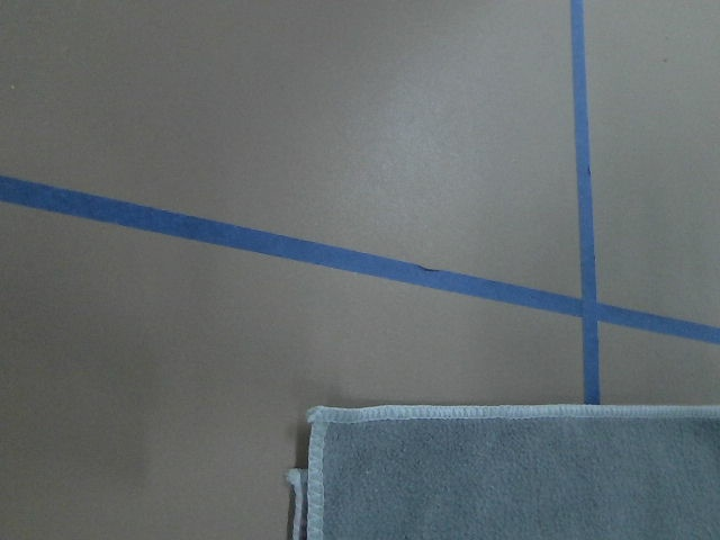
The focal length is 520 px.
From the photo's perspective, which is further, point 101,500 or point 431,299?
point 431,299

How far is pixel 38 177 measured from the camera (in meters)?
0.202

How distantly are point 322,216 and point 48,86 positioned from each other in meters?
0.123

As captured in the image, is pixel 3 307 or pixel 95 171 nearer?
pixel 3 307

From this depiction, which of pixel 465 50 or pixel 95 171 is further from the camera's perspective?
pixel 465 50

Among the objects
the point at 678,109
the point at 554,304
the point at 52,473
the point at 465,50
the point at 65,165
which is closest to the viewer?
the point at 52,473

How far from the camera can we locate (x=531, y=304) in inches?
10.48

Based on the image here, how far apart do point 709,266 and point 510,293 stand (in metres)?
0.149

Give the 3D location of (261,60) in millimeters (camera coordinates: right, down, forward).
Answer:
(-46, -100, 246)

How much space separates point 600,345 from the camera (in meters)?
0.275

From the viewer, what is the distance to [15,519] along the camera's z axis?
0.572 ft

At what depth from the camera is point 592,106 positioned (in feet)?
1.036

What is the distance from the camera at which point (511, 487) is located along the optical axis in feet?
0.769

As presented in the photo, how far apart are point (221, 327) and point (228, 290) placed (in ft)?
0.052

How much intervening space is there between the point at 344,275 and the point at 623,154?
0.649 feet

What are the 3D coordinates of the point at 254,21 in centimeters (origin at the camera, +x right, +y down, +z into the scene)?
(-5.0, -12.0, 25.0)

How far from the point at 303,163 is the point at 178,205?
59 mm

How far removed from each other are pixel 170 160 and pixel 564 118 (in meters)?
0.221

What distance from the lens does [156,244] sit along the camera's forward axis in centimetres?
21.1

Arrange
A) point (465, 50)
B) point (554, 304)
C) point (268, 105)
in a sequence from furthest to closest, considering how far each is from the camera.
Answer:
point (465, 50)
point (554, 304)
point (268, 105)

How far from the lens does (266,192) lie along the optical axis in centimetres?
23.2

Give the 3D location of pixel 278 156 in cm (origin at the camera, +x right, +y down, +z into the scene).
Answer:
(-3.7, -5.3, 23.8)

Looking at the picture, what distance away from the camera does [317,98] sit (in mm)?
252
